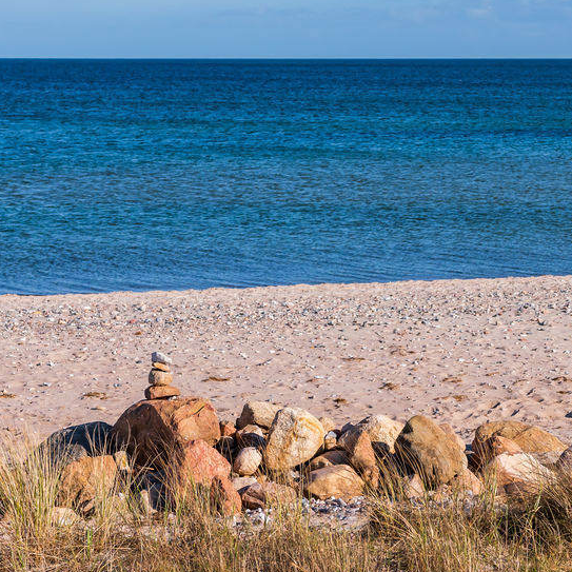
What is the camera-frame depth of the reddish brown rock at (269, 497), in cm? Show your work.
Edges: (240, 497), (298, 493)
Physical size across the view: about 34.8 cm
Size in pixels = sqrt((298 - 240)^2 + (497 - 493)^2) = 58 px
Focal length: about 1030 px
Depth = focal length * physical size / size in pixels = 1030 * 34.8 / 58 = 618.0 cm
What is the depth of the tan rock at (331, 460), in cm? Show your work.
Edges: (308, 463), (347, 456)
Physical size across the view: about 25.9 cm
Size in pixels = sqrt((347 - 308)^2 + (463 - 456)^2) = 40 px
Depth = focal length * physical size / size in pixels = 1030 * 25.9 / 40 = 666.9 cm
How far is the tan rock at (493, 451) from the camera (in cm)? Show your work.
Edges: (471, 464), (518, 445)
Physical size across the view: about 34.9 cm
Size in pixels = sqrt((518 - 471)^2 + (464 - 445)^2) = 51 px
Depth = focal length * physical size / size in pixels = 1030 * 34.9 / 51 = 704.8 cm
